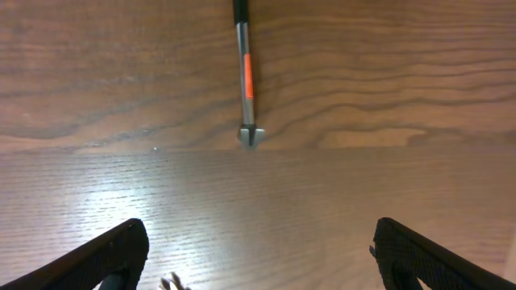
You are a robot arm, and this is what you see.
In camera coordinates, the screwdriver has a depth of nine inches.
